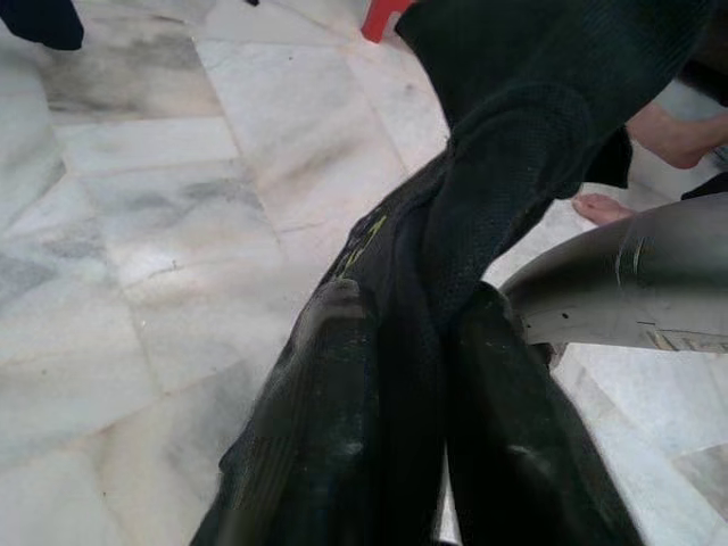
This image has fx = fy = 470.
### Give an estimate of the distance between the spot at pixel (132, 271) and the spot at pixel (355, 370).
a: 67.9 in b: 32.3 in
b

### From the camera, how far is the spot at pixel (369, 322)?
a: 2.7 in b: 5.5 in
a

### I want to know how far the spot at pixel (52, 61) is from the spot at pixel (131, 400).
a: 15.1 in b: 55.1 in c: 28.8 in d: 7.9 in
c

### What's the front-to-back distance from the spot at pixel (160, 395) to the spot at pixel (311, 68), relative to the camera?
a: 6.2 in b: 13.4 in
b

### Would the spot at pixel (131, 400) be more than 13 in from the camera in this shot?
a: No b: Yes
b

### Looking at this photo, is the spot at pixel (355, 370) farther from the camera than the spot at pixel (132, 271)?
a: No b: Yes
a

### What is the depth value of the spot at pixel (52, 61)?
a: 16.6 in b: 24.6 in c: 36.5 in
c

